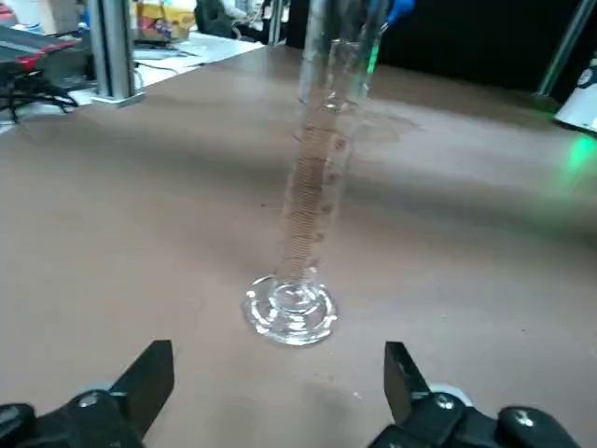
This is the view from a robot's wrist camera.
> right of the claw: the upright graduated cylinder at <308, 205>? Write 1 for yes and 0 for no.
1
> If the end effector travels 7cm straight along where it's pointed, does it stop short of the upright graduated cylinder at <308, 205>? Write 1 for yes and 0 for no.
0
